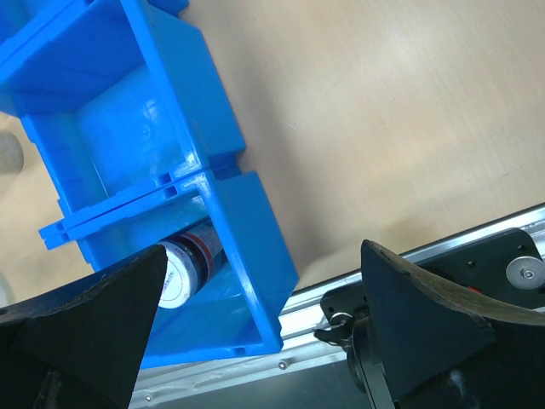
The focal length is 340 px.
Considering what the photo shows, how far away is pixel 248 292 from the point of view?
0.258 metres

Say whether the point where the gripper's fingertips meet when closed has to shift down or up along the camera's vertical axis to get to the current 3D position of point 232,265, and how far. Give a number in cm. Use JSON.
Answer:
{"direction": "down", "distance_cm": 2.5}

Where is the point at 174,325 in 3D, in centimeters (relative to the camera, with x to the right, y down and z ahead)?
(-11.2, 13.2, 37.5)

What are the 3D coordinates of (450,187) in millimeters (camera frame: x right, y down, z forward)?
(156, -17, 295)

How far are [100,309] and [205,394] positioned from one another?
426mm

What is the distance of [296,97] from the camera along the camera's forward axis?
322mm

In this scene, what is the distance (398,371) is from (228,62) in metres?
0.316

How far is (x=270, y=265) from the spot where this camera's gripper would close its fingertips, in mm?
162

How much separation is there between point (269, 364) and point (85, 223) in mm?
263

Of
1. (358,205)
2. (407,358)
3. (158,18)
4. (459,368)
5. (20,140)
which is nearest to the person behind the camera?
(459,368)

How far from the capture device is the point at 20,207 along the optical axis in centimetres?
49.4

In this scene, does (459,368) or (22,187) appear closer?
(459,368)

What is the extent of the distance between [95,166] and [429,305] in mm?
440

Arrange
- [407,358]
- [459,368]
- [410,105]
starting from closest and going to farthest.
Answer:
[459,368] → [407,358] → [410,105]

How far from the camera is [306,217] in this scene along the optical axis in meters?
0.346

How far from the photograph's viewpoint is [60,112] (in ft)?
1.311

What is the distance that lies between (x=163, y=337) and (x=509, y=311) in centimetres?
34.0

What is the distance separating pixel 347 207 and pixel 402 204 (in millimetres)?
51

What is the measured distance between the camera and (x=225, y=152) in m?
0.304

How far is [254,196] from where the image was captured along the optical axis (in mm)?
327

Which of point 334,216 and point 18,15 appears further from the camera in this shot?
point 18,15

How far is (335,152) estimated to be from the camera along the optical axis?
32.2 centimetres

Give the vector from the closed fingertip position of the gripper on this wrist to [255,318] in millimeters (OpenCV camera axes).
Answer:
(-9, 67, 111)

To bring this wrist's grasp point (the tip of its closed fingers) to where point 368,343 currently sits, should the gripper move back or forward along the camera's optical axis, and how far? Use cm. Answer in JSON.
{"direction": "forward", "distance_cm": 6.8}

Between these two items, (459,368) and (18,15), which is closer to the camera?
(459,368)

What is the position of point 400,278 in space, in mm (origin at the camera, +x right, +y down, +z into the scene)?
(37, 21, 97)

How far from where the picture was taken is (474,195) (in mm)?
290
